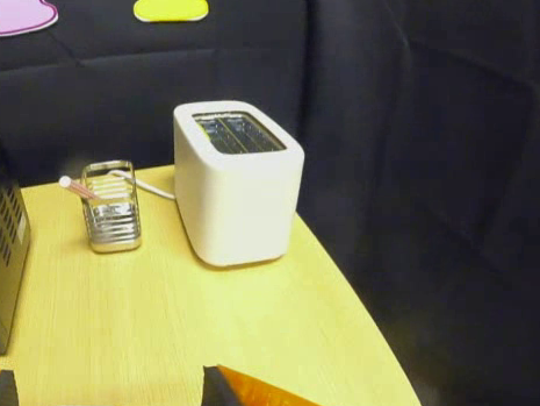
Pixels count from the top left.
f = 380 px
[request] Camera distance of the small metal rack at (113,204)? Answer in meters.
[reply] 0.480m
[request] Camera distance of the round light wooden table at (153,323)? Answer in meters.
[reply] 0.385m
[request] Camera distance of the white pop-up toaster at (236,184)? Answer in meters.
[reply] 0.406m
[request] Camera distance of the point at (54,134)? Answer in meters.
[reply] 0.694m
[request] Camera distance of the point at (50,198)? Answer in meters.
[reply] 0.597m
[request] Camera distance of the point at (299,262)? Answer in meters.
[reply] 0.506m
[request] Can you tell me which is farther away, the point at (258,163) or the point at (191,206)?
[reply] the point at (191,206)
